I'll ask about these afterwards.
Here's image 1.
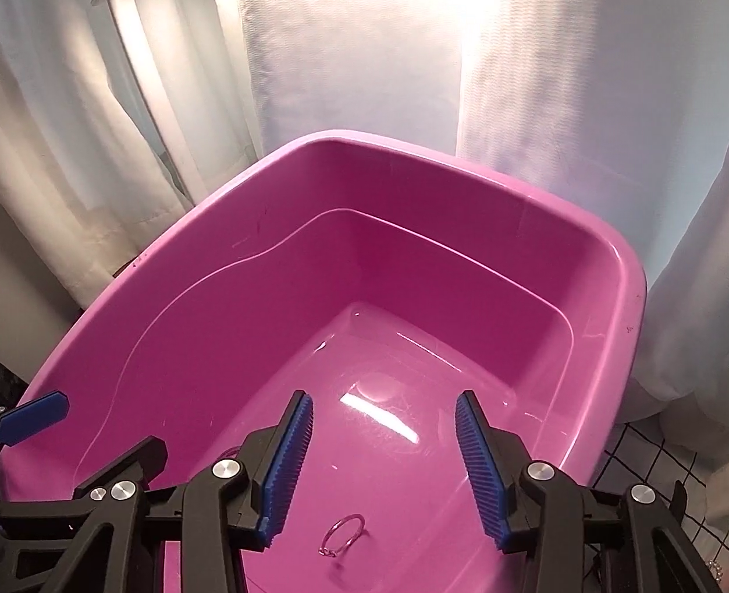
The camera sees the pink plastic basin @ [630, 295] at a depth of 130 millimetres.
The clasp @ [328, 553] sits 236 millimetres from the camera.
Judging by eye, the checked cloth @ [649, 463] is 226 millimetres from the camera.
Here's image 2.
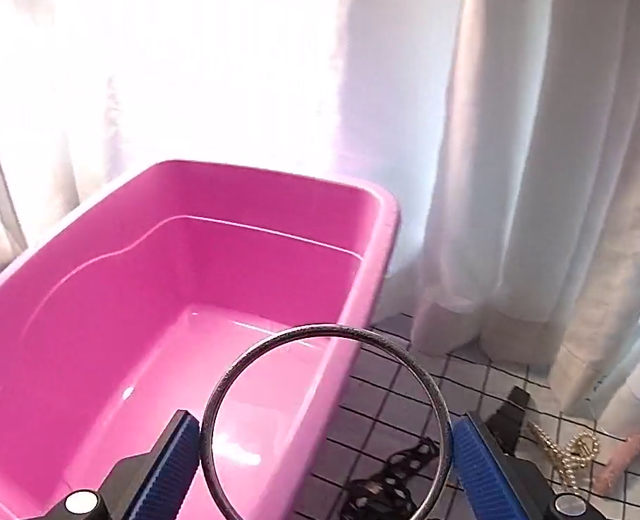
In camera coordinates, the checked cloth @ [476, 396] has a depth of 415 millimetres.
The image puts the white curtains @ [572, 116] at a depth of 271 millimetres.
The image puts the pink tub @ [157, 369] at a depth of 421 millimetres.
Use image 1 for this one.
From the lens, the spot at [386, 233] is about 282 millimetres away.
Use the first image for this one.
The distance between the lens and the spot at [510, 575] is 77 millimetres.
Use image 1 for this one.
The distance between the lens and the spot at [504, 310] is 245 millimetres.
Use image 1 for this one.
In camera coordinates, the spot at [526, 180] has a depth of 194 millimetres.
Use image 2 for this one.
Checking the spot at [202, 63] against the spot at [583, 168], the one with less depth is the spot at [583, 168].
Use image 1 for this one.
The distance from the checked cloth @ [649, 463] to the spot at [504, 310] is 217 millimetres.
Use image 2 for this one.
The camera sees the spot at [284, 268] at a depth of 418 millimetres.
